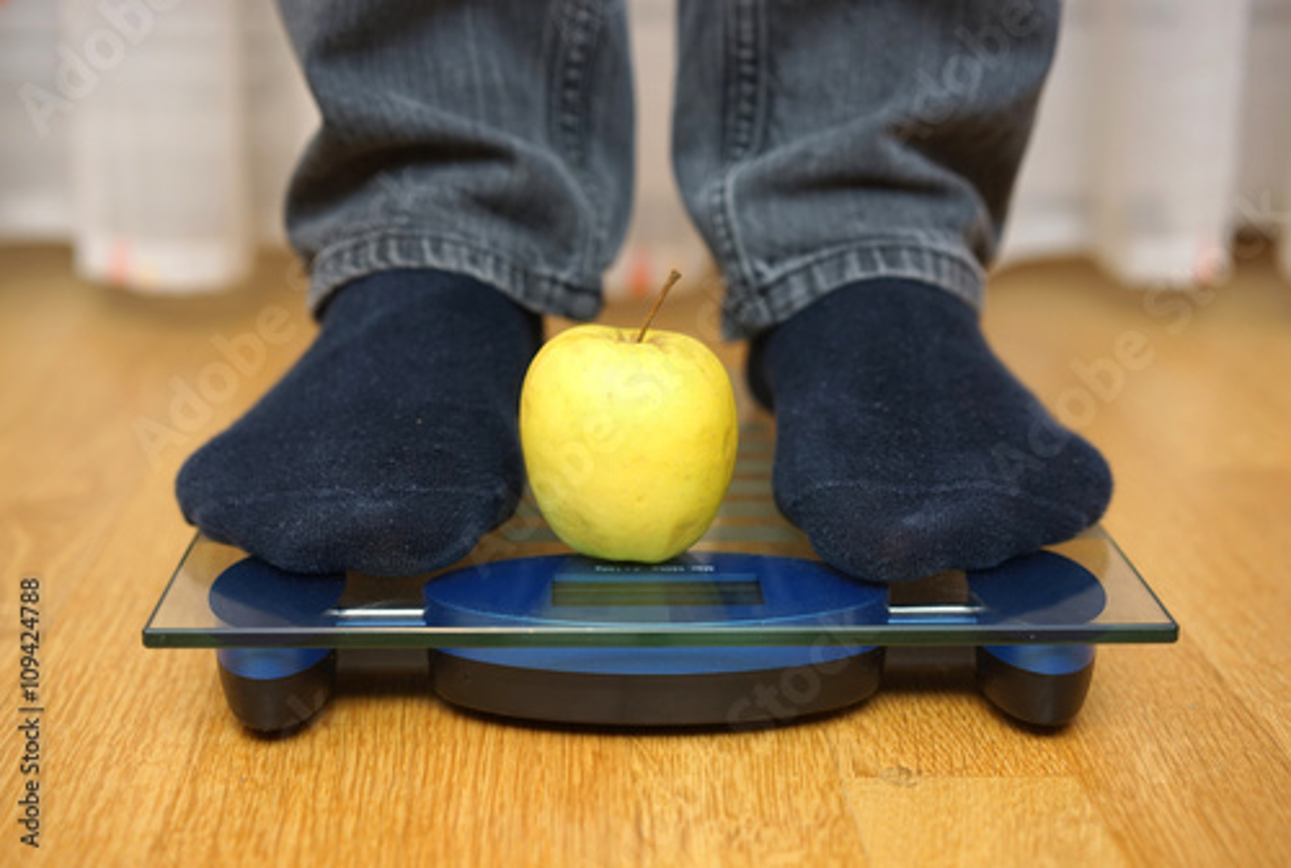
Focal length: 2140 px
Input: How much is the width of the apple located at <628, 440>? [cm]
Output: 6.6 centimeters or so.
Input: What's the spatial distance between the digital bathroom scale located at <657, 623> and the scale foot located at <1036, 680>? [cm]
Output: About 11.6 centimeters, straight-line.
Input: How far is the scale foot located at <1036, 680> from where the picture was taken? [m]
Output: It's 0.644 meters away.
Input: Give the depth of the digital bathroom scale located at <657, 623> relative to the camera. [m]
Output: Somewhere near 0.633 meters.
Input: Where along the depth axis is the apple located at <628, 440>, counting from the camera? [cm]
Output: I'd estimate 65.3 centimeters.
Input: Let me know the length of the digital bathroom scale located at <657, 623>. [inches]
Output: Around 12.1 inches long.
